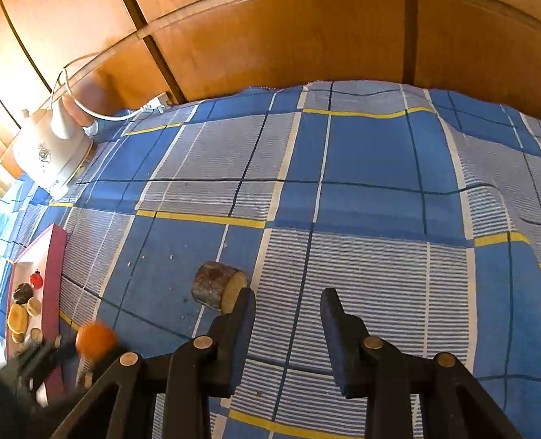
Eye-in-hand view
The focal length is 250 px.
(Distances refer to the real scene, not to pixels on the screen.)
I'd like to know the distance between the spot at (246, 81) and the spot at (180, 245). ~10.8 inches
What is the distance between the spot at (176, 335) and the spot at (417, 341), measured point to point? ~7.2 inches
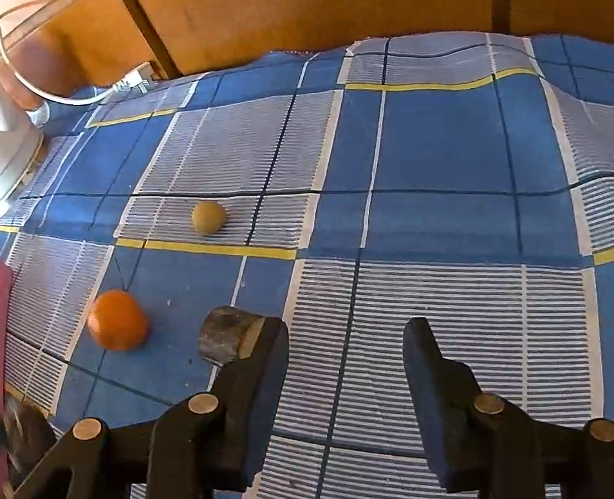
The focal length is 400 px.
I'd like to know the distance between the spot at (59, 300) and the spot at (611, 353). ~15.4 inches
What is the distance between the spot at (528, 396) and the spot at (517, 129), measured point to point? ~6.9 inches
